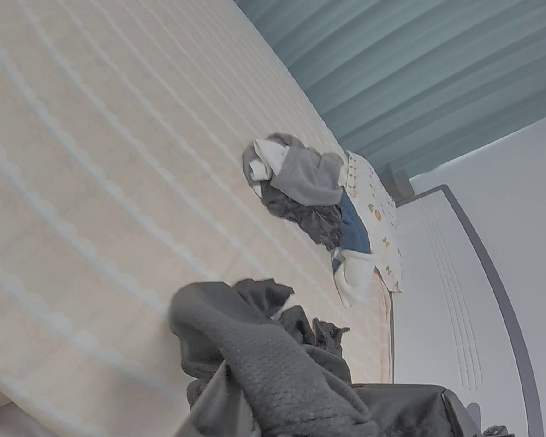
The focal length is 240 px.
Which sits further from the lens, the spot at (46, 136) or the spot at (348, 332)?
Answer:
the spot at (348, 332)
So how far away from us is the spot at (80, 364) in this picture?
Answer:
around 15.8 cm
Say how far the spot at (116, 138) is from the spot at (46, 136).
Answer:
around 9.2 cm
Which of these is closer to the viewer: the spot at (148, 236) or the spot at (359, 144)?
Answer:
the spot at (148, 236)
How distant is the spot at (359, 144) from the spot at (148, 236)?
Answer:
around 164.7 cm
I'd like the distance from the camera to the spot at (116, 138).
Answer:
around 27.2 cm
